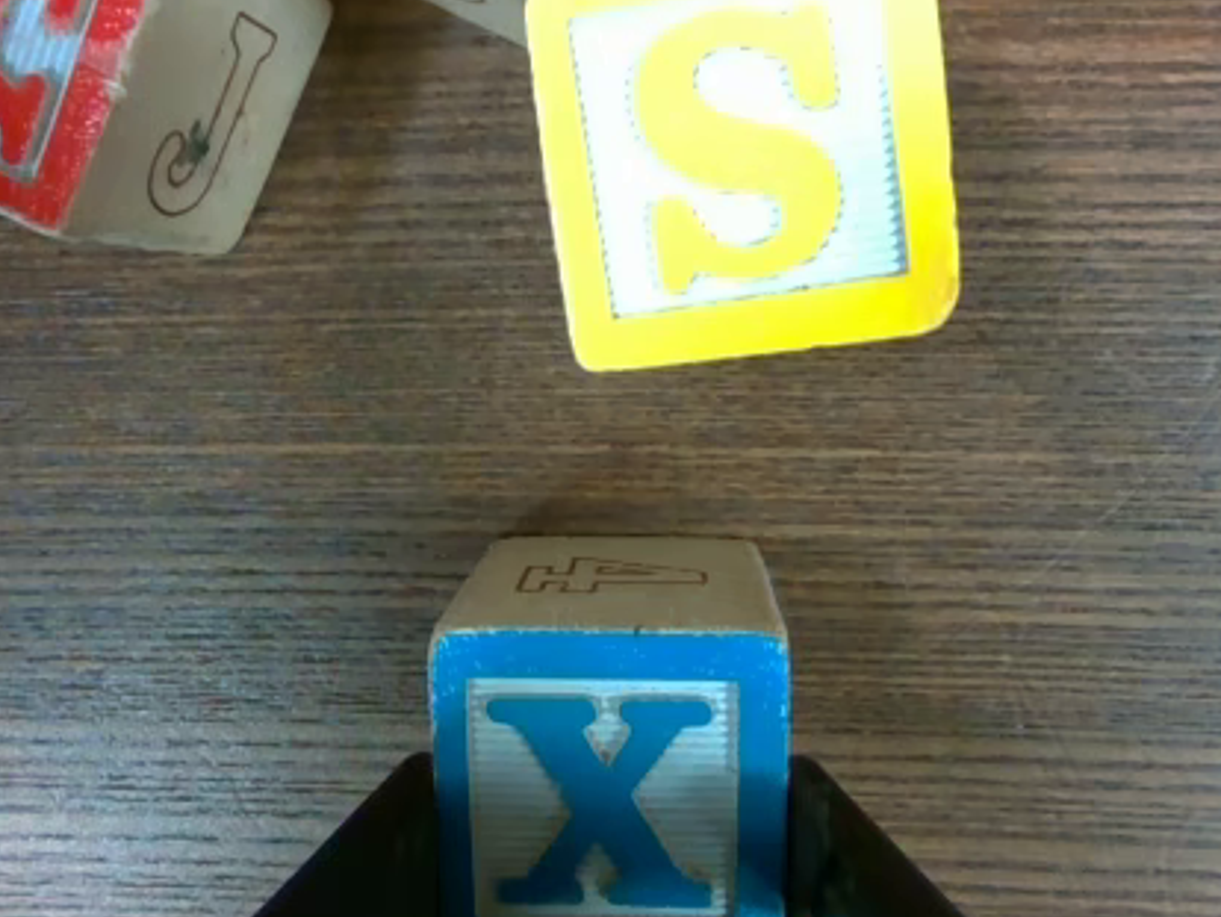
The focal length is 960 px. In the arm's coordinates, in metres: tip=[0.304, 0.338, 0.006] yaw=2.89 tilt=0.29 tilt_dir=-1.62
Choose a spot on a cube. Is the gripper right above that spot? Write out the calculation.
Cube: pixel (611, 685)
Going straight down, the gripper lands at: (611, 802)
Gap right in the image ≈ 0.002 m
Gap up in the image ≈ 0.018 m
Image right, in the arm's axes = (cos(yaw), sin(yaw)) = (cos(2.89), sin(2.89)) = (-0.969, 0.249)
Image up, in the arm's axes = (-sin(yaw), cos(yaw)) = (-0.249, -0.969)
Move = gap right * image right + gap up * image up = 0.002 * (-0.969, 0.249) + 0.018 * (-0.249, -0.969) = (-0.006, -0.017) m
Target = tip + move = (0.304, 0.338) + (-0.006, -0.017) = (0.298, 0.321) m
Length of the move = sqrt((-0.006)^2 + (-0.017)^2) = 0.018 m
Lined up (within 0.02 m)? 0.018 < 0.02, so yes
